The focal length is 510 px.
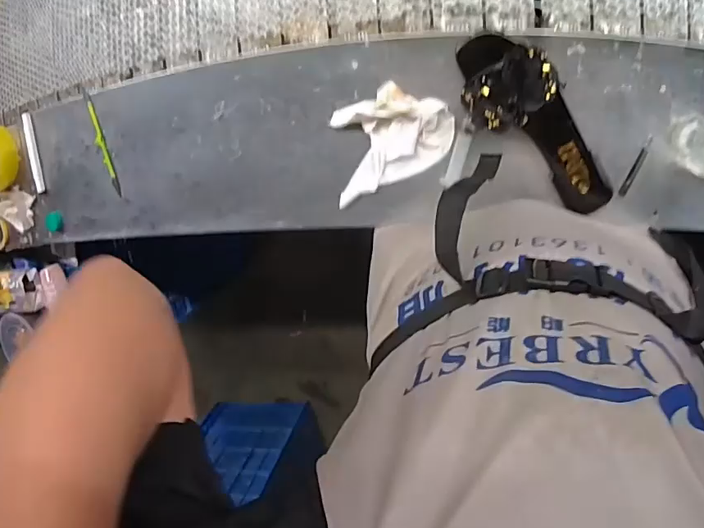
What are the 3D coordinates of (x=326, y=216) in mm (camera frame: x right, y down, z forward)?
(-35, -63, 675)

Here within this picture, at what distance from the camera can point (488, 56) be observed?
1.694ft

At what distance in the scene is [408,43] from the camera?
22.25 inches

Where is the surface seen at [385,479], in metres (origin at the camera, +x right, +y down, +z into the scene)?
(0.014, 0.101, 0.221)

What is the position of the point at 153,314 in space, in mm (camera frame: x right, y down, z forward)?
(-98, 23, 234)

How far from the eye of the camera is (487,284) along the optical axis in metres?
0.324

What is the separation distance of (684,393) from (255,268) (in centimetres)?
141.5

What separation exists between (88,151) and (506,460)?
31.35 inches

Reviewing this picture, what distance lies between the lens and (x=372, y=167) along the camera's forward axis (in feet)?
2.035

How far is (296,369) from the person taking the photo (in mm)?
1759

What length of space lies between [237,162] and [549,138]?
1.340ft

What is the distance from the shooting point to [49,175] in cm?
79.0

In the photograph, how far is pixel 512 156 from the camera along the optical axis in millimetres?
603

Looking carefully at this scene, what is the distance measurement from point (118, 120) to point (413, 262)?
555mm

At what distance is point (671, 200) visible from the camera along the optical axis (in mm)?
542

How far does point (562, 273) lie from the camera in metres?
0.303
